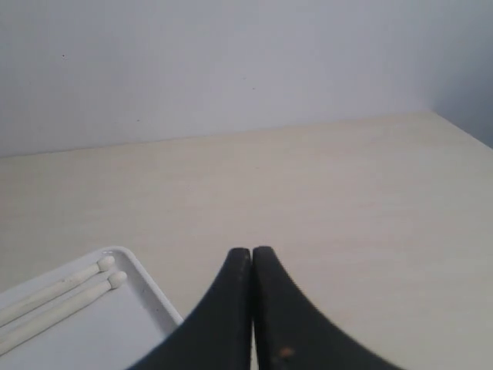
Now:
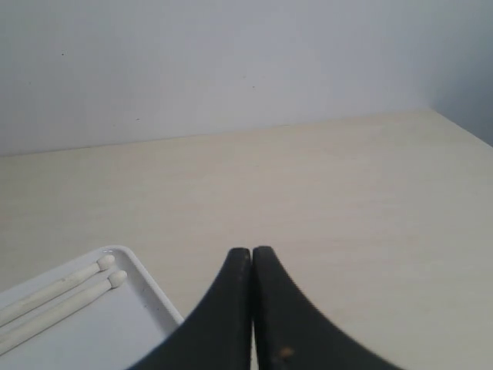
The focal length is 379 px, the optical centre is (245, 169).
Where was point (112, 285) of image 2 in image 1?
[111, 286]
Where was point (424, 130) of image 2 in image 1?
[424, 132]
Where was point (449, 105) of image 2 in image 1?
[449, 108]
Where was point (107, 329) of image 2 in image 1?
[106, 330]
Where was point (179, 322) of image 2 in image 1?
[178, 323]
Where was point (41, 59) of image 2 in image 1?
[42, 61]
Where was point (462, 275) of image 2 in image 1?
[462, 277]
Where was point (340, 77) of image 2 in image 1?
[340, 79]
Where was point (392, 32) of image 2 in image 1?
[392, 35]
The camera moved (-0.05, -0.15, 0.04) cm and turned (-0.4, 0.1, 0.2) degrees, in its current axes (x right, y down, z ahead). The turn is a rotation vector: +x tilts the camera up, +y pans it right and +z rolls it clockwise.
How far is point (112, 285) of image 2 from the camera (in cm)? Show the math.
Match in image 1: (111, 286)
Lens distortion: small
With the camera's turn undone = (111, 286) rotated by (0.4, -0.1, -0.2) degrees = (111, 284)
Disparity in x = 111 - 112 = -1 px, too small to triangulate
Depth by eye: about 38.0 cm
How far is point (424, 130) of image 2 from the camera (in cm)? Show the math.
Match in image 1: (424, 132)
Lens distortion: small
With the camera's turn undone = (424, 132) rotated by (0.4, -0.1, -0.2) degrees = (423, 129)
Disparity in x = 423 - 424 = -1 px, too small to triangulate
Depth by eye: about 64.9 cm
